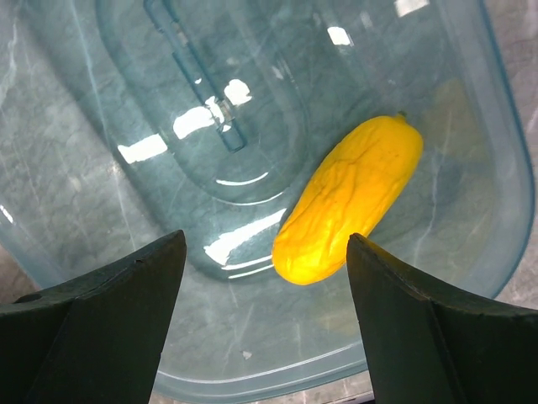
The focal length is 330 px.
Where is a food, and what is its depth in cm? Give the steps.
Position in the image: (359, 180)
Edge pixels: (286, 279), (404, 118)
Apparent size = √((404 − 286)² + (279 − 118)²) = 200 px
True size ≈ 11.9 cm
Depth = focal length × true size ÷ apparent size = 330 × 11.9 ÷ 200 = 19.6 cm
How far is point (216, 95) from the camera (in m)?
0.219
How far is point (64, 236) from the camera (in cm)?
27.2
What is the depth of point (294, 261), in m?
0.205
